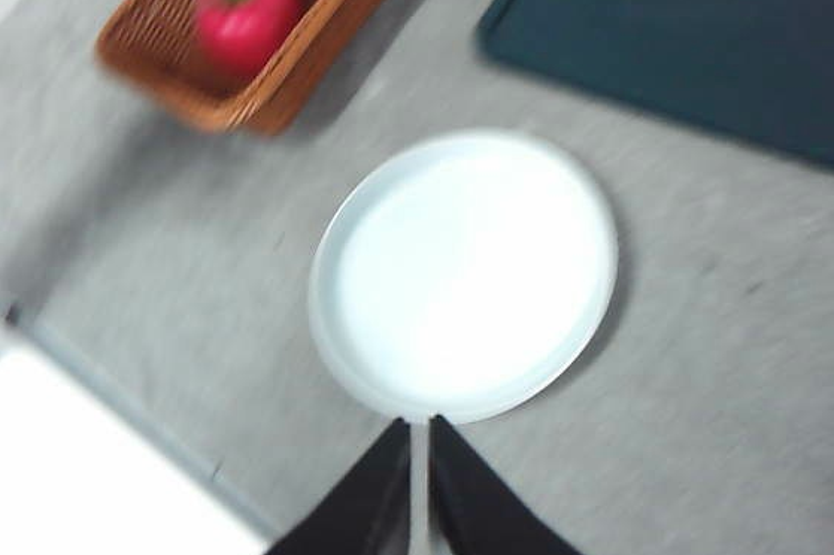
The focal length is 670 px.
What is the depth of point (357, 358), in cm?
40.7
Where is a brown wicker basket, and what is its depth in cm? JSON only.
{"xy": [146, 44], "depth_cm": 55.2}
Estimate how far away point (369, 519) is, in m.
0.09
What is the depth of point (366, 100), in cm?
49.3
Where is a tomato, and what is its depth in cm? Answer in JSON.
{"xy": [246, 9], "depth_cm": 47.6}
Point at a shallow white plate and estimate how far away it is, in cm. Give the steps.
Pixel: (466, 267)
Edge pixels: (349, 390), (574, 165)
Apparent span = sqrt((574 - 349)^2 + (390 - 165)^2) = 318 px
Real span: about 18.8 cm
Depth = focal length * real span / apparent span = 670 * 18.8 / 318 = 39.6 cm
